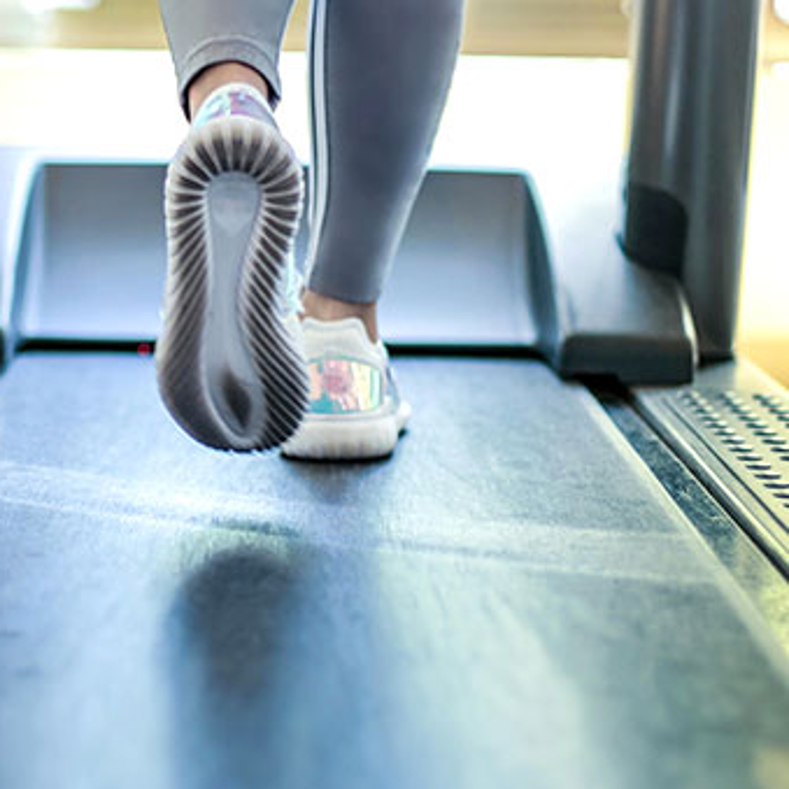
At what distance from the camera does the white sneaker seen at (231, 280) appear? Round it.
Roughly 5 feet.

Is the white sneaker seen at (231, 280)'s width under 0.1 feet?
Nope.

